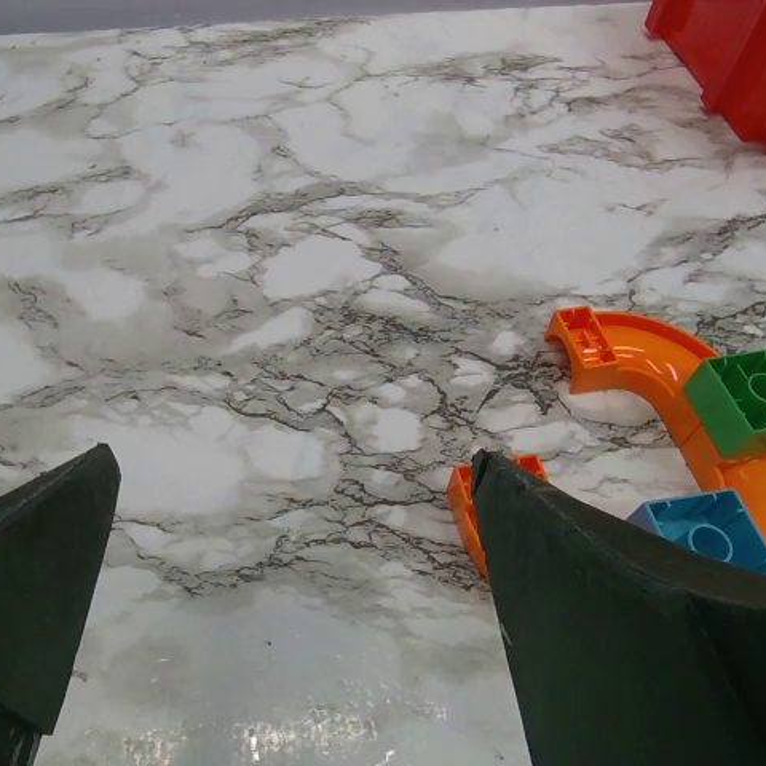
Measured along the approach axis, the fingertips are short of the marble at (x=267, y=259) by 0.169 m.
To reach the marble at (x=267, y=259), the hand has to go left.
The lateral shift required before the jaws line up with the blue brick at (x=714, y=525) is 0.133 m right.
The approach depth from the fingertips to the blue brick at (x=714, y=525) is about 0.012 m.
